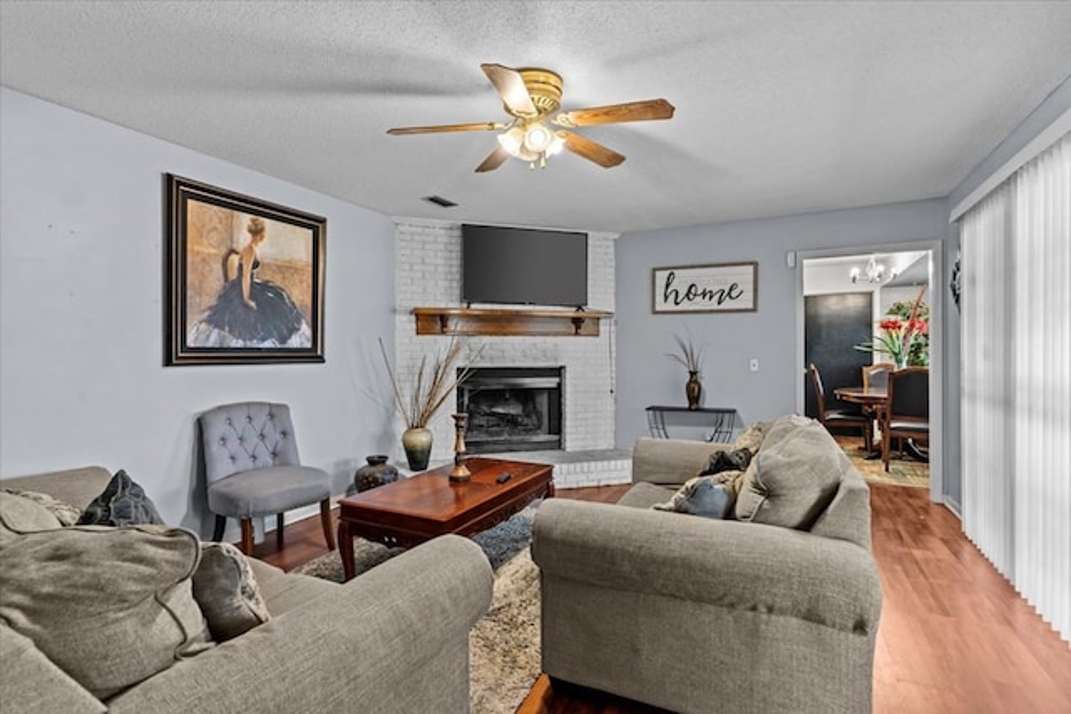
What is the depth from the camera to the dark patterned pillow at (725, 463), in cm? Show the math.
Edge pixels: (698, 475), (753, 453)
True size across the view ≈ 25.2 cm
Size in pixels = √((753 - 698)² + (475 - 453)²) = 59 px
Focal length ≈ 540 px
Depth = focal length × true size / size in pixels = 540 × 25.2 / 59 = 230.6 cm
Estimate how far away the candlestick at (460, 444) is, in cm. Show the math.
Edge pixels: (463, 412), (459, 482)
True size across the view ≈ 38.5 cm
Size in pixels = √((463 - 459)² + (482 - 412)²) = 70 px
Depth = focal length × true size / size in pixels = 540 × 38.5 / 70 = 297.0 cm
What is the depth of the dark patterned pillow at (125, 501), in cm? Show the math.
Edge pixels: (77, 522), (163, 522)
True size across the view ≈ 24.3 cm
Size in pixels = 163 - 77 = 86 px
Depth = focal length × true size / size in pixels = 540 × 24.3 / 86 = 152.6 cm
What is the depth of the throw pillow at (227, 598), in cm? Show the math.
Edge pixels: (203, 542), (240, 635)
True size across the view ≈ 19.1 cm
Size in pixels = √((240 - 203)² + (635 - 542)²) = 100 px
Depth = focal length × true size / size in pixels = 540 × 19.1 / 100 = 103.1 cm
